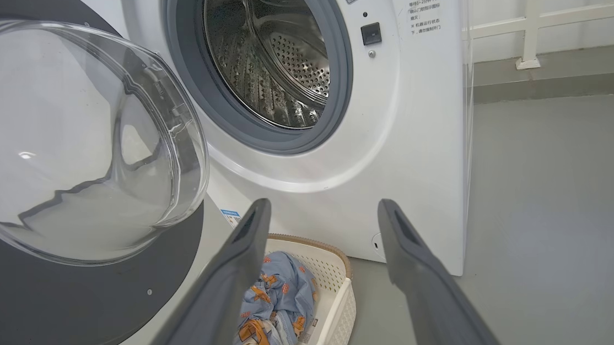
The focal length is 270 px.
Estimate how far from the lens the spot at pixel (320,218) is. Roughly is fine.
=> 53 centimetres
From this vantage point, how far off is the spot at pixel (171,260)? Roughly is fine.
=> 37 centimetres
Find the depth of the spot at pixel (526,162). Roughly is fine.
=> 63 centimetres
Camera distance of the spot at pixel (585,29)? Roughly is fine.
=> 78 centimetres
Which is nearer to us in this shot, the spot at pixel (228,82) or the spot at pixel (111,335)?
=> the spot at pixel (111,335)
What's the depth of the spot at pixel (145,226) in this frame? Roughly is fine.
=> 31 centimetres
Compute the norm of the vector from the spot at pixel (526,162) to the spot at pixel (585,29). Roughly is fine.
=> 59 centimetres
